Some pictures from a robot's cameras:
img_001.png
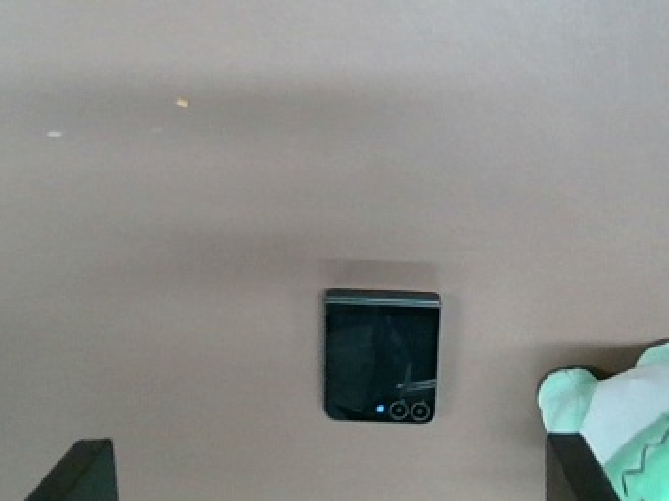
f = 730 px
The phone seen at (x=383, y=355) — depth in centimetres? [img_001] approximately 44.8 centimetres
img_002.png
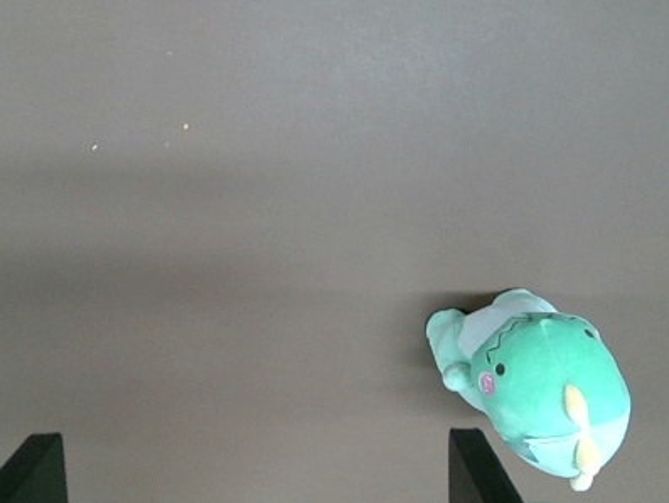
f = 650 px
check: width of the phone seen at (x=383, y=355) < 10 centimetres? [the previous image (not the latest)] yep
